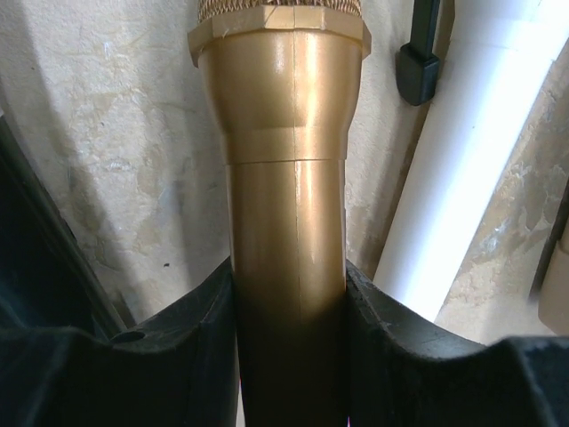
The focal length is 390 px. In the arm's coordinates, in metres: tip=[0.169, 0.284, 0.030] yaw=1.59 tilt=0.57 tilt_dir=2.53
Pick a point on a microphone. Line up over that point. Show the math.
Microphone: pixel (278, 51)
Spot straight below the gripper: (271, 260)
Error right in the image: about -0.013 m
Error up in the image: about 0.082 m
Image right, in the arm's axes = (cos(yaw), sin(yaw)) = (cos(1.59), sin(1.59)) = (-0.019, 1.000)
Image up, in the arm's axes = (-sin(yaw), cos(yaw)) = (-1.000, -0.019)
Move = error right * image right + error up * image up = -0.013 * (-0.019, 1.000) + 0.082 * (-1.000, -0.019) = (-0.082, -0.015) m
New position = tip + move = (0.169, 0.284) + (-0.082, -0.015) = (0.087, 0.269) m
Distance to move = sqrt((-0.082)^2 + (-0.015)^2) = 0.083 m
Lined up already (within 0.02 m)? 0.083 >= 0.02, so no
